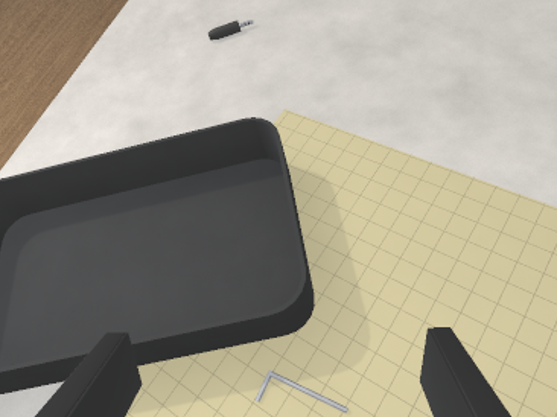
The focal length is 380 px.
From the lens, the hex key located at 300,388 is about 20.1cm away.
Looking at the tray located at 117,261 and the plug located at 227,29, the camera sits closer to the tray.
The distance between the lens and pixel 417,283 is 22.4cm.
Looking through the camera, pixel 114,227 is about 29.2cm away.
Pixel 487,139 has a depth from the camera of 27.5cm.
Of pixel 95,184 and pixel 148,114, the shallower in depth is pixel 95,184.
